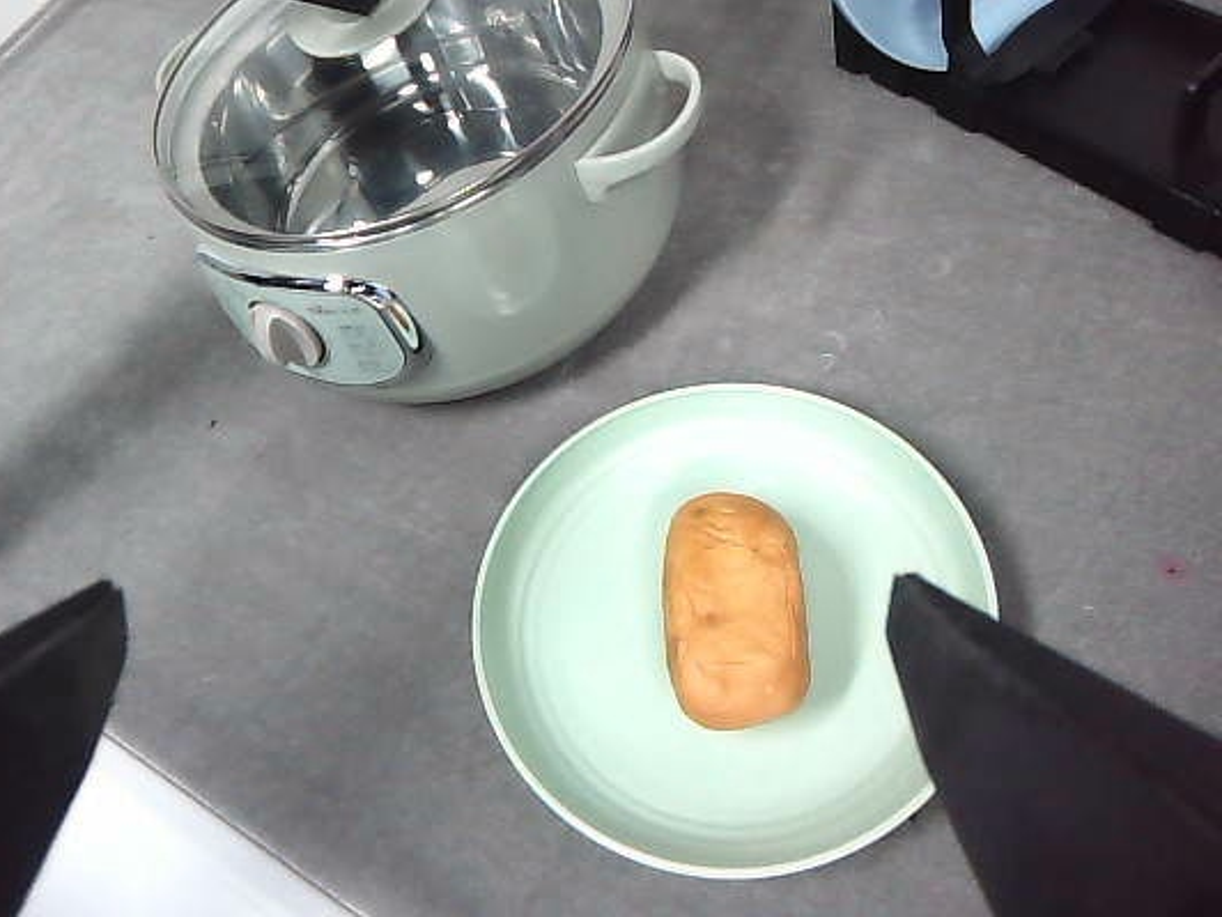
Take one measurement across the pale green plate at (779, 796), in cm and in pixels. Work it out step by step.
Real span ~ 19.8 cm
Edges: (640, 861), (807, 396)
Apparent span = sqrt((807 - 640)**2 + (861 - 396)**2) = 494 px
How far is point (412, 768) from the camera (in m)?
0.428
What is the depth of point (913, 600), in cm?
11.7
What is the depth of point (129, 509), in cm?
55.6
